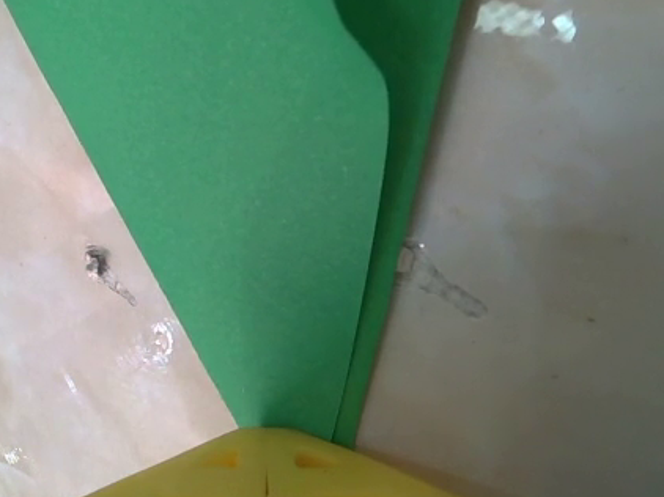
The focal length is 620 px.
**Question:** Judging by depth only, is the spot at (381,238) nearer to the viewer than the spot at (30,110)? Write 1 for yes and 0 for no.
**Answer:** 1

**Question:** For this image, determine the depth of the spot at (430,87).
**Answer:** 0.063 metres

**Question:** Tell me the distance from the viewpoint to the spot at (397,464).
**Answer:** 0.083 metres

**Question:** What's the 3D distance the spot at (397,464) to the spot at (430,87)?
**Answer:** 0.049 metres

